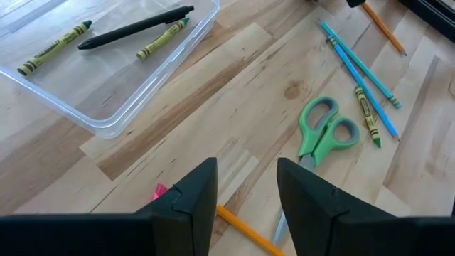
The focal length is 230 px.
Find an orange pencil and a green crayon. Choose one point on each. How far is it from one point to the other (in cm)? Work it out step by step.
Orange pencil: at (223, 212), depth ~ 21.0 cm
Green crayon: at (47, 53), depth ~ 23.0 cm
Offset in the image plane ~ 23.5 cm
Depth offset = 23.0 - 21.0 = 2.0 cm
Total distance = sqrt(offset in the image plane**2 + depth offset**2) = sqrt(23.5**2 + 2.0**2) = 23.6 cm
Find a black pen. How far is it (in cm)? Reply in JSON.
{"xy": [174, 15], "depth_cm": 28.4}
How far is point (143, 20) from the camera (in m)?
0.27
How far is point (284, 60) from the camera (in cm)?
32.0
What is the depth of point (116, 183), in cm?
20.0
